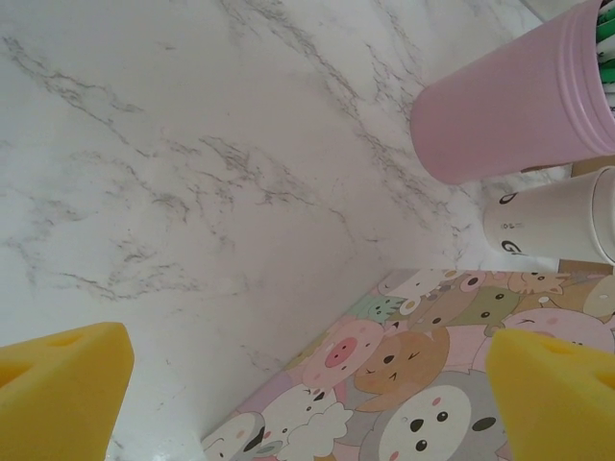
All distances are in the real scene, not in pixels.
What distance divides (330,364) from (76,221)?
18.6 centimetres

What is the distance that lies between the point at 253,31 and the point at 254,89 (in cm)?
4.7

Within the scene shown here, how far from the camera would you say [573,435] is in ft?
0.22

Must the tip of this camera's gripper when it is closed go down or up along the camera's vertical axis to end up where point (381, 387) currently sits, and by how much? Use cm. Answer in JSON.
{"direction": "down", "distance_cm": 5.7}

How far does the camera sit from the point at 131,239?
24.1 cm

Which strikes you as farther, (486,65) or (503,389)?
(486,65)

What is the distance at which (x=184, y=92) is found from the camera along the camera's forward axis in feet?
0.86

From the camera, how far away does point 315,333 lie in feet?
0.98

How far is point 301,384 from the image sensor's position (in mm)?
251

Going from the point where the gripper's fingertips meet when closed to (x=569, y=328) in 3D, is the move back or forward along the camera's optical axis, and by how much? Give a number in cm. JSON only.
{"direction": "forward", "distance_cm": 7.7}

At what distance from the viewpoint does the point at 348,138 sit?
0.33 meters

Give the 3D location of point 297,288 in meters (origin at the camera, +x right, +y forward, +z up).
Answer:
(-0.006, 0.294, -0.046)

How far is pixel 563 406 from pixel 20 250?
25.7 cm

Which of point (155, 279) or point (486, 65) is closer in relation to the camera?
point (155, 279)

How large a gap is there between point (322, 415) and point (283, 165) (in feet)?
0.59

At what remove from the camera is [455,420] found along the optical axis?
160 mm

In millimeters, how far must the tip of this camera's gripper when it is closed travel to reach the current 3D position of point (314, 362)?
185

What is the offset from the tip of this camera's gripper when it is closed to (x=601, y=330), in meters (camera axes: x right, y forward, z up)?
(0.127, 0.066, -0.014)

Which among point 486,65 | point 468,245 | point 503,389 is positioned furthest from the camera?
point 468,245

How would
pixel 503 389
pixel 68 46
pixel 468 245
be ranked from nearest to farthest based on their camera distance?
1. pixel 503 389
2. pixel 68 46
3. pixel 468 245

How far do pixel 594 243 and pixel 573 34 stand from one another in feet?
0.55

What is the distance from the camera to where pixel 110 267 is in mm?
234

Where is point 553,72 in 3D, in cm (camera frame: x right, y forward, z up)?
(16.5, 24.7, 10.5)

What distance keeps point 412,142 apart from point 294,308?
19.7 centimetres

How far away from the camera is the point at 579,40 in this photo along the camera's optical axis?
0.23 meters

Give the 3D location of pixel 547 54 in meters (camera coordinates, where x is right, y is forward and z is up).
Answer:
(0.164, 0.252, 0.119)

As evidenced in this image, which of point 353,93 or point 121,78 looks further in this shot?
point 353,93
